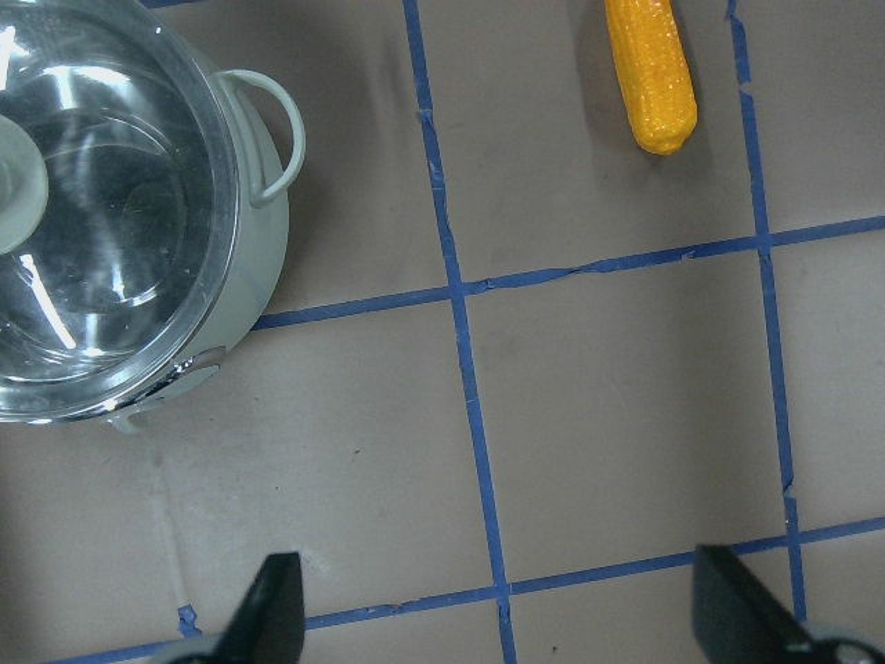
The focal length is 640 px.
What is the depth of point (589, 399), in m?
0.488
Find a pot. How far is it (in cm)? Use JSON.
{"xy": [126, 208], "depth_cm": 41.7}
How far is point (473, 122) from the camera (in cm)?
46.6
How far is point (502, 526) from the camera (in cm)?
49.5
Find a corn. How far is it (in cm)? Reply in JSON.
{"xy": [650, 71], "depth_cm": 43.3}
